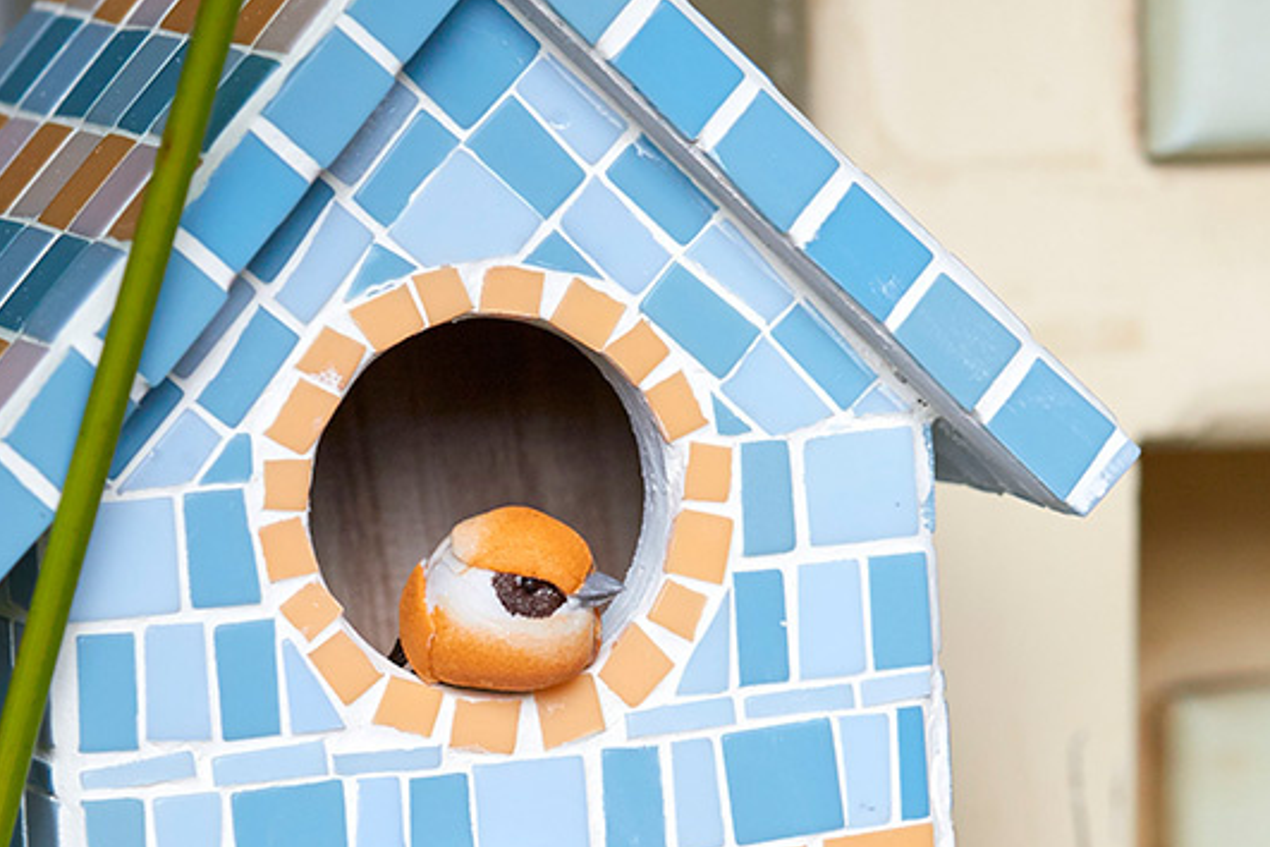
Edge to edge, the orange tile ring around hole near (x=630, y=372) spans 57 mm.
